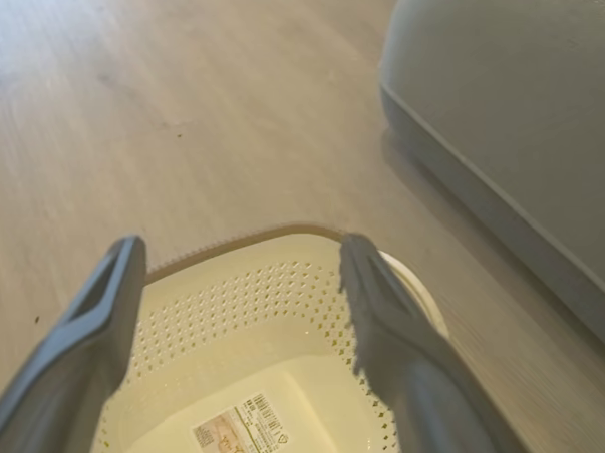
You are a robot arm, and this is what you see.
<question>Pixel (22, 254) closer than 0.28m to the lens?
Options: No | Yes</question>
<answer>No</answer>
<question>Pixel (425, 343) and pixel (198, 277): which is further from the camera?
Options: pixel (198, 277) | pixel (425, 343)</question>
<answer>pixel (198, 277)</answer>
<question>Is it pixel (304, 305) or pixel (186, 194) that's closer to the camera?
Options: pixel (304, 305) | pixel (186, 194)</question>
<answer>pixel (304, 305)</answer>
